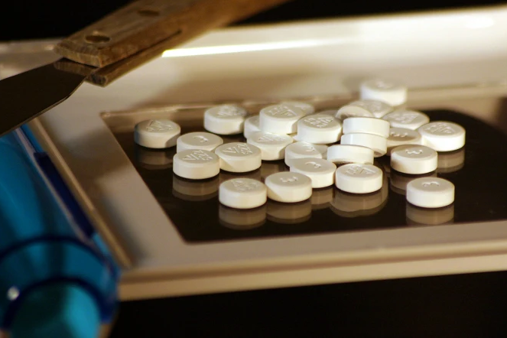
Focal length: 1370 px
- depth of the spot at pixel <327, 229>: 0.275 m
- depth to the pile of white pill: 0.303 m
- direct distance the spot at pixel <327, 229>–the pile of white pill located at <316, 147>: 0.032 m
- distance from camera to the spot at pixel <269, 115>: 0.311 m
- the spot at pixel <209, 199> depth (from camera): 0.287 m
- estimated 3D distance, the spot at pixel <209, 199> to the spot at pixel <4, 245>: 0.049 m
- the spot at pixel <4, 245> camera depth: 0.256 m
